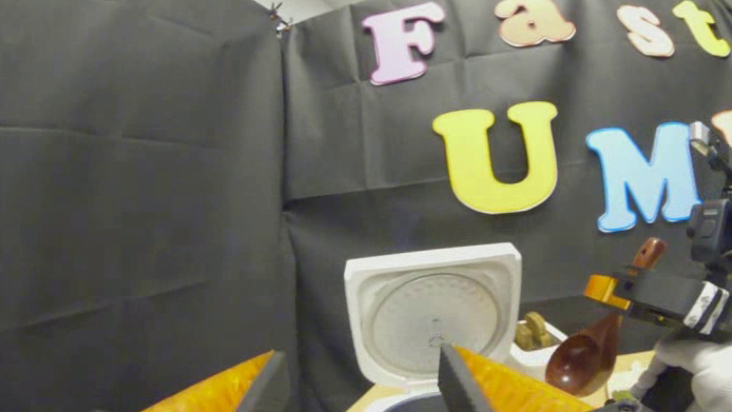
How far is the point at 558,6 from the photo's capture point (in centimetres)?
82.2

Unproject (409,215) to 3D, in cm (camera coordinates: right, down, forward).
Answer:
(13.2, 3.2, 100.4)

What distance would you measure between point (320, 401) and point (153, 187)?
3.373ft

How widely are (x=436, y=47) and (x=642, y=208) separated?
0.88 metres

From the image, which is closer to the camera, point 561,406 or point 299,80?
point 561,406

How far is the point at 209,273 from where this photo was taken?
2.744ft

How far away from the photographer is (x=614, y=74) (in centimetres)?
75.5

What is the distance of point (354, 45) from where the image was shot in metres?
1.15

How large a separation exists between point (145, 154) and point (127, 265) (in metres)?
0.31

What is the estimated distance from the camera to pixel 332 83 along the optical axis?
1.16 m

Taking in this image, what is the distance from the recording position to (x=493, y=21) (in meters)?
0.94

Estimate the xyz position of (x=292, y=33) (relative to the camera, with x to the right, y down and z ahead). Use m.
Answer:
(-0.318, -0.865, 1.278)

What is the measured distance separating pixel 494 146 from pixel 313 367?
1041 millimetres

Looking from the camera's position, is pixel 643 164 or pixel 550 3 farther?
pixel 550 3

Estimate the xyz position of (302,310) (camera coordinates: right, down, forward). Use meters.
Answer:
(-0.222, 0.415, 1.111)

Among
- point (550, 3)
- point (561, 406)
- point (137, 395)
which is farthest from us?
point (550, 3)

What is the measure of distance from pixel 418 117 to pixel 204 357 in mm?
1024

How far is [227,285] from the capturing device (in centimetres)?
87.9

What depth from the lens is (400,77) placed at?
1.07 metres

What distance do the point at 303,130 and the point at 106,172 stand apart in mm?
720

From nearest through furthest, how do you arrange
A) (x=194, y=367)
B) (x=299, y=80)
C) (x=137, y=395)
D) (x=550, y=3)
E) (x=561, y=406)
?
(x=561, y=406) < (x=137, y=395) < (x=194, y=367) < (x=550, y=3) < (x=299, y=80)

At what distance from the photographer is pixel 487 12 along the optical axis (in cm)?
94.9

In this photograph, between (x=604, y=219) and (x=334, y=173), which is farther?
(x=334, y=173)
